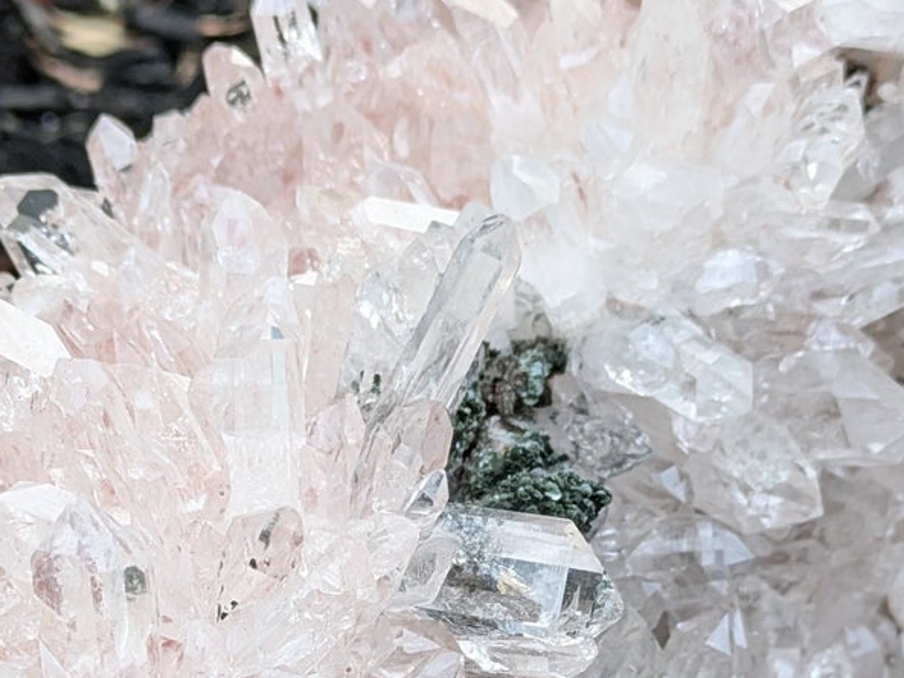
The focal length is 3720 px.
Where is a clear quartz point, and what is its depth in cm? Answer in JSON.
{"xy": [450, 323], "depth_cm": 53.0}
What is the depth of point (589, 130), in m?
0.570
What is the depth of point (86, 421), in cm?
53.2
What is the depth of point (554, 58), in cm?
58.0
